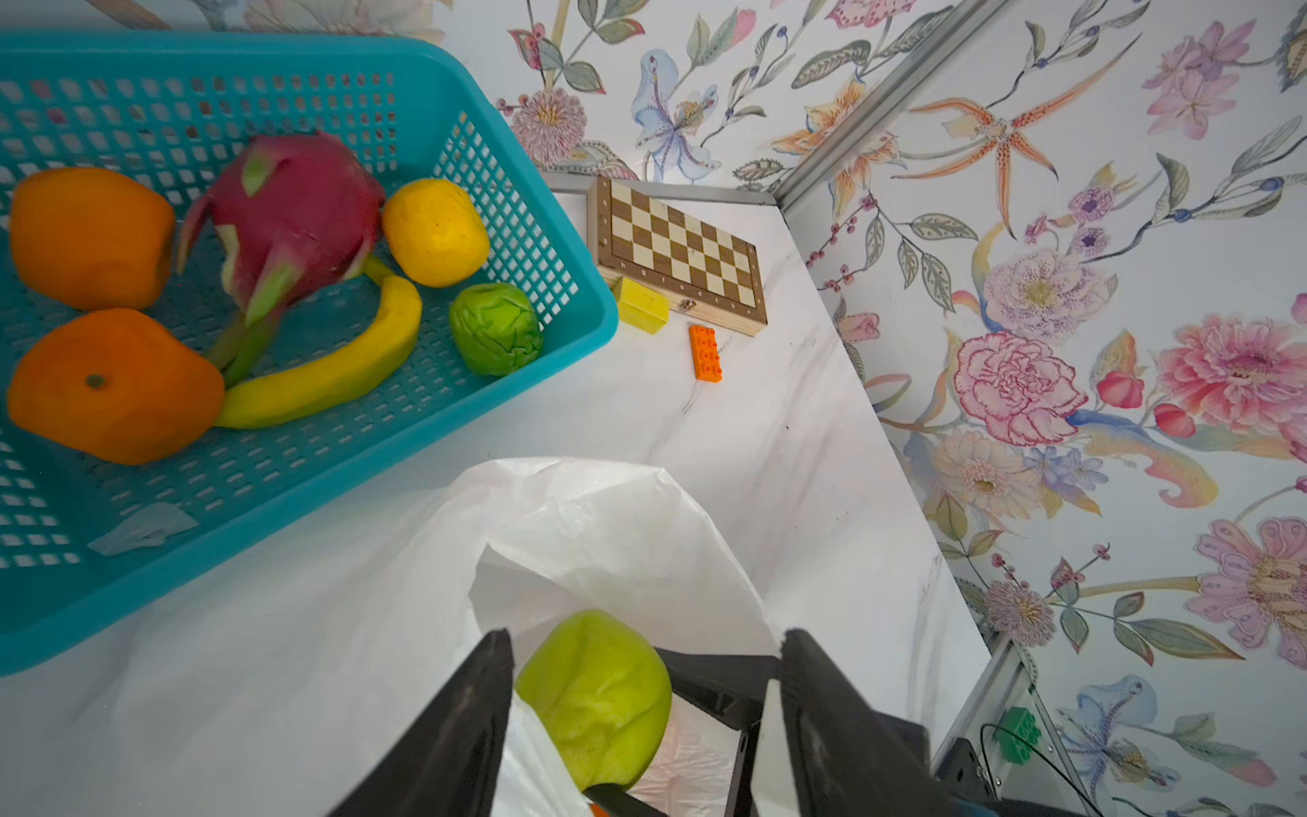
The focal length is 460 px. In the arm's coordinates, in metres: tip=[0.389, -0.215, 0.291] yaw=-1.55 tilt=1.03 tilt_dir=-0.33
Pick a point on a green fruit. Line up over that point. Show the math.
Green fruit: pixel (592, 682)
Spot straight below the gripper: (434, 651)
Error right in the image ≈ 0.043 m
Error up in the image ≈ -0.011 m
Image right, in the arm's axes = (cos(yaw), sin(yaw)) = (cos(-1.55), sin(-1.55)) = (0.021, -1.000)
Image up, in the arm's axes = (-sin(yaw), cos(yaw)) = (1.000, 0.021)
Move = error right × image right + error up × image up = 0.043 × (0.021, -1.000) + (-0.011) × (1.000, 0.021) = (-0.010, -0.043) m
Goal = tip + move = (0.389, -0.215) + (-0.010, -0.043) = (0.379, -0.258) m
Distance to move = √((-0.010)² + (-0.043)²) = 0.044 m
Lined up to begin with (within 0.02 m)? 0.044 ≥ 0.02, so no
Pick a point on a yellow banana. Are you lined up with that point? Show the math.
Yellow banana: pixel (297, 393)
Spot straight below the gripper: (434, 651)
Error right in the image ≈ -0.113 m
Error up in the image ≈ 0.139 m
Image right, in the arm's axes = (cos(yaw), sin(yaw)) = (cos(-1.55), sin(-1.55)) = (0.021, -1.000)
Image up, in the arm's axes = (-sin(yaw), cos(yaw)) = (1.000, 0.021)
Move = error right × image right + error up × image up = -0.113 × (0.021, -1.000) + 0.139 × (1.000, 0.021) = (0.137, 0.116) m
Goal = tip + move = (0.389, -0.215) + (0.137, 0.116) = (0.526, -0.099) m
Distance to move = √(0.137² + 0.116²) = 0.180 m
Lined up (within 0.02 m)? 0.180 ≥ 0.02, so no
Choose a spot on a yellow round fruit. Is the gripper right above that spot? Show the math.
Yellow round fruit: pixel (433, 225)
Spot straight below the gripper: (434, 651)
Error right in the image ≈ -0.061 m
Error up in the image ≈ 0.262 m
Image right, in the arm's axes = (cos(yaw), sin(yaw)) = (cos(-1.55), sin(-1.55)) = (0.021, -1.000)
Image up, in the arm's axes = (-sin(yaw), cos(yaw)) = (1.000, 0.021)
Move = error right × image right + error up × image up = -0.061 × (0.021, -1.000) + 0.262 × (1.000, 0.021) = (0.261, 0.067) m
Goal = tip + move = (0.389, -0.215) + (0.261, 0.067) = (0.650, -0.148) m
Distance to move = √(0.261² + 0.067²) = 0.269 m
Lined up (within 0.02 m)? 0.269 ≥ 0.02, so no
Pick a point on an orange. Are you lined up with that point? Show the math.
Orange: pixel (111, 389)
Spot straight below the gripper: (434, 651)
Error right in the image ≈ -0.182 m
Error up in the image ≈ 0.112 m
Image right, in the arm's axes = (cos(yaw), sin(yaw)) = (cos(-1.55), sin(-1.55)) = (0.021, -1.000)
Image up, in the arm's axes = (-sin(yaw), cos(yaw)) = (1.000, 0.021)
Move = error right × image right + error up × image up = -0.182 × (0.021, -1.000) + 0.112 × (1.000, 0.021) = (0.108, 0.184) m
Goal = tip + move = (0.389, -0.215) + (0.108, 0.184) = (0.497, -0.031) m
Distance to move = √(0.108² + 0.184²) = 0.213 m
Lined up (within 0.02 m)? 0.213 ≥ 0.02, so no
